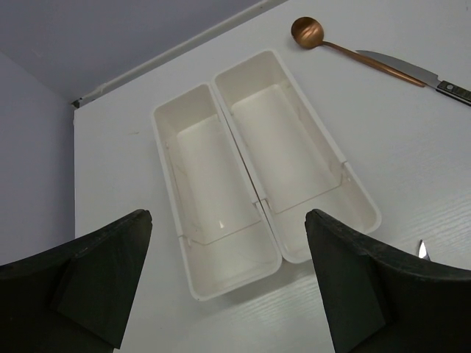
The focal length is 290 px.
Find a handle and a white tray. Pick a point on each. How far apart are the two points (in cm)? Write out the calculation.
Handle: pixel (447, 88), depth ~ 34.0 cm
White tray: pixel (299, 172), depth ~ 36.0 cm
Offset in the image plane ~ 19.9 cm
Depth offset = 36.0 - 34.0 = 2.0 cm
Straight-line distance = sqrt(offset in the image plane**2 + depth offset**2) = sqrt(19.9**2 + 2.0**2) = 20.0 cm
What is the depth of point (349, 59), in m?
0.410
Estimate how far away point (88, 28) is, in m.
0.503
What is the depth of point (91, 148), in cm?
51.0
